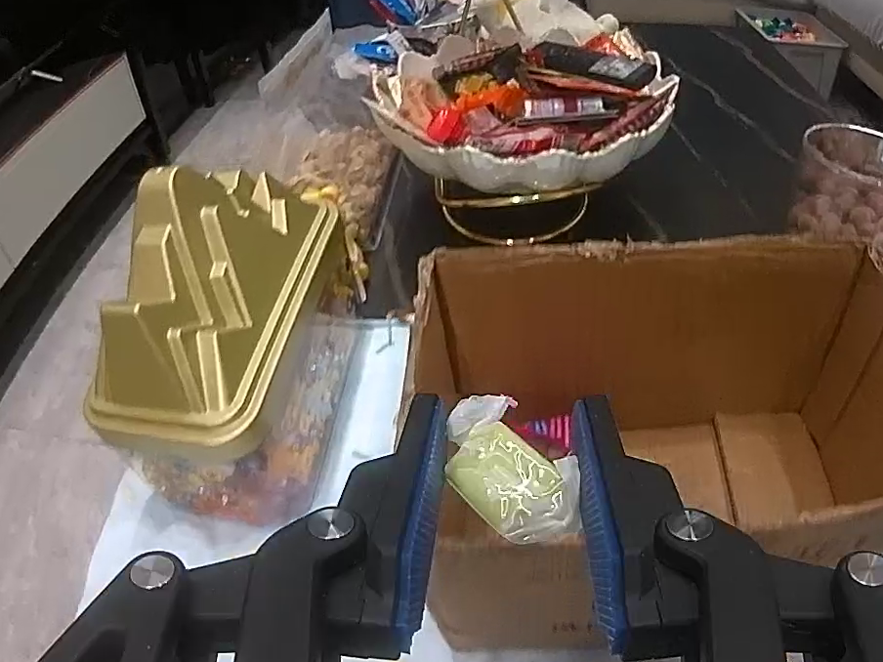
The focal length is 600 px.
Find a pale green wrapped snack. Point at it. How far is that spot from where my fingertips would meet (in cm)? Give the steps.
Where the fingertips would meet: at (507, 416), depth ≈ 13.1 cm
Pale green wrapped snack: at (510, 475), depth ≈ 11.4 cm
Ahead = object depth - fingertip depth = 11.4 - 13.1 = -1.7 cm
Right of the fingertips ≈ 0.1 cm
Down from the fingertips ≈ 0.8 cm
Total distance = √(ahead² + right² + down²) = √((-1.7)² + 0.1² + 0.8²) = 1.9 cm
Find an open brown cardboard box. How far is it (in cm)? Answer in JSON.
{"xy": [700, 378], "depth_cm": 33.6}
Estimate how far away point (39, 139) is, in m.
1.020
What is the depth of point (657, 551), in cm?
7.4
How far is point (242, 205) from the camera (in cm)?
33.7
